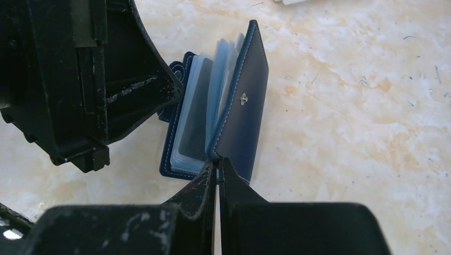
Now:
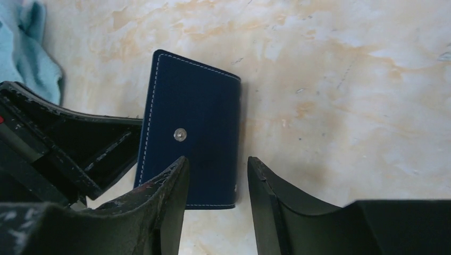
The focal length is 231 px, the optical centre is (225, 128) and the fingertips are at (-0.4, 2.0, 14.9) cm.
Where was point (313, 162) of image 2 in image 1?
[295, 128]
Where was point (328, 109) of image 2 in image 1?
[306, 94]
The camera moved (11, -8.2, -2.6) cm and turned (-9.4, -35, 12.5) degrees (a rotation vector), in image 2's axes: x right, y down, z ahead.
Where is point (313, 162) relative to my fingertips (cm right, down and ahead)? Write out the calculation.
In image 1: (295, 128)
Lens distortion: small
Corrected for the turn = (295, 128) rotated by (9.4, 35, -12.5) degrees = (515, 32)
Disparity in x = 515 - 313 = 202 px
Pixels from centre = 515 - 225 = 290 px
Depth = (focal length × move right - pixels from centre × move ahead) / disparity = (231 × 11 - 290 × (-2.6)) / 202 = (2541 - (-754)) / 202 = 3295 / 202 = 16.3 cm
Right of the camera = (x - centre x) × depth / focal length = (313 - 225) × 16.3 / 231 = 6.2 cm
Down from the camera = (y - centre y) × depth / focal length = (162 - 128) × 16.3 / 231 = 2.4 cm
Offset = (right, down, depth) - fingertips = (6.2, 2.4, 16.3) - (-0.4, 2.0, 14.9) = (6.6, 0.4, 1.4) cm
Is that point where the fingertips would close? no
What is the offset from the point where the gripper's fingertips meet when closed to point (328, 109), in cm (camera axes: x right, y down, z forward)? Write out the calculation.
In image 1: (306, 94)
Lens distortion: small
Corrected for the turn = (306, 94) rotated by (9.4, 35, -12.5) degrees = (535, -33)
Disparity in x = 535 - 328 = 207 px
Pixels from centre = 535 - 225 = 310 px
Depth = (focal length × move right - pixels from centre × move ahead) / disparity = (231 × 11 - 310 × (-2.6)) / 207 = (2541 - (-806)) / 207 = 3347 / 207 = 16.2 cm
Right of the camera = (x - centre x) × depth / focal length = (328 - 225) × 16.2 / 231 = 7.2 cm
Down from the camera = (y - centre y) × depth / focal length = (109 - 128) × 16.2 / 231 = -1.3 cm
Offset = (right, down, depth) - fingertips = (7.2, -1.3, 16.2) - (-0.4, 2.0, 14.9) = (7.6, -3.3, 1.3) cm
Is that point where the fingertips would close? no
